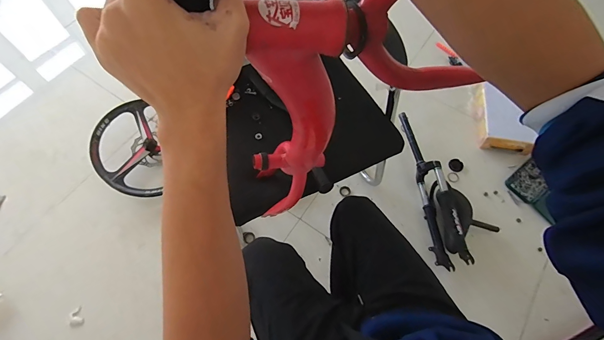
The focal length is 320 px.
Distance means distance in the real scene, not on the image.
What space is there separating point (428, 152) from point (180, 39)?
1.245 metres

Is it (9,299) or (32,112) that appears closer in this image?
(9,299)

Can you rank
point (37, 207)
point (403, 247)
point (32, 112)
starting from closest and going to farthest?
point (403, 247) → point (37, 207) → point (32, 112)

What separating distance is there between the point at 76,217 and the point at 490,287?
146.3 centimetres

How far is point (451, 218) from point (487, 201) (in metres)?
0.277

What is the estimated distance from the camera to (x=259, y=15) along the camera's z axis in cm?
24.2

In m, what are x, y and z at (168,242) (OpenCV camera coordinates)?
(-0.102, 0.055, 0.243)

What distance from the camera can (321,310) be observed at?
0.611 m

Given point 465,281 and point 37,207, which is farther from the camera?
point 37,207

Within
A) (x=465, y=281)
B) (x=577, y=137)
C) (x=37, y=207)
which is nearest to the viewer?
(x=577, y=137)

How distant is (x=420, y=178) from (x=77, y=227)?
1.283m

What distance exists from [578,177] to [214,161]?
0.264 m

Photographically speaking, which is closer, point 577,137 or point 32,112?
point 577,137

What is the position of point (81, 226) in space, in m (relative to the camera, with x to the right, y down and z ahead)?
(-0.803, 0.206, 1.151)

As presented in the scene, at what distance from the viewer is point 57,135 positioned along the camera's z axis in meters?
1.324

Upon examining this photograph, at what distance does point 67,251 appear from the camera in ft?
3.674

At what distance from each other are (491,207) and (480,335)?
0.827 meters

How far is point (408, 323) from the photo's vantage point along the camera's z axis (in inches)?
20.36

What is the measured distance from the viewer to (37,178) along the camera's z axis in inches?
48.68

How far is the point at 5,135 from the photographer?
133.2 centimetres

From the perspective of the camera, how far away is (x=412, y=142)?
123.3 centimetres

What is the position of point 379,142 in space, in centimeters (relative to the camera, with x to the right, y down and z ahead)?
(20.6, -7.2, 84.4)

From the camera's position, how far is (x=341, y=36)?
0.857 feet
